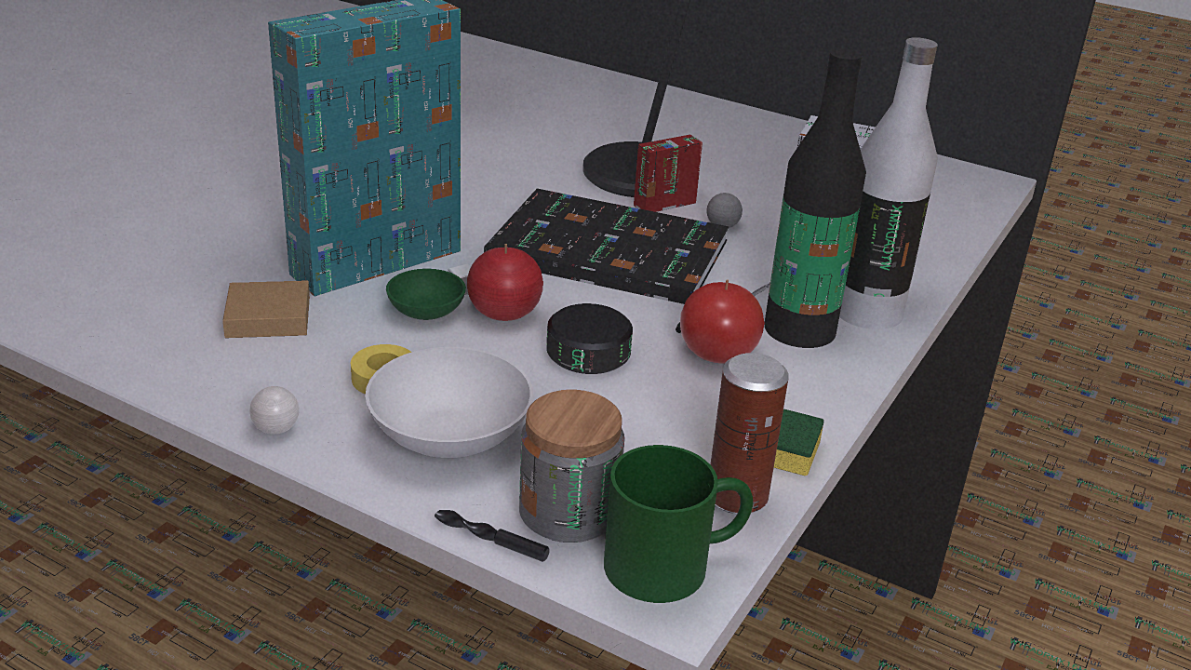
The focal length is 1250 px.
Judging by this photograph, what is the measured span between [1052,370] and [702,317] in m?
1.75

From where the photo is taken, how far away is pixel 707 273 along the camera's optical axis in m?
1.41

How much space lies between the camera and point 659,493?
1007 mm

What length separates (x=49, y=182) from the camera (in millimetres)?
1513

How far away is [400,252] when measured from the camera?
1.37 metres

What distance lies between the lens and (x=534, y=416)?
989 mm

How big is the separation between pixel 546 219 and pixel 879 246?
39.7 centimetres

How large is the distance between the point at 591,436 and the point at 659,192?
0.61 m

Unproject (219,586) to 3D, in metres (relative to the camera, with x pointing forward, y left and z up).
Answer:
(2.020, 0.608, -0.407)

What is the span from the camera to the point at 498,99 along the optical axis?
1.82 m

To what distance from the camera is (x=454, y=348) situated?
1.17m

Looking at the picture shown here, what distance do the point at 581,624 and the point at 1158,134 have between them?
356.2 centimetres

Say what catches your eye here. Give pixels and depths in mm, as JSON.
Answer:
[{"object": "box", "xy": [368, 139], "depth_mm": 1276}, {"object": "book", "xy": [613, 245], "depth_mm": 1419}]

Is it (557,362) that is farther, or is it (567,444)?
(557,362)

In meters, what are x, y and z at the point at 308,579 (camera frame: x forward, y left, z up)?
(2.045, 0.470, -0.400)

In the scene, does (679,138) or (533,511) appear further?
(679,138)

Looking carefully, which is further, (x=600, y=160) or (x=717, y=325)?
(x=600, y=160)

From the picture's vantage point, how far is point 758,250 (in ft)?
4.81
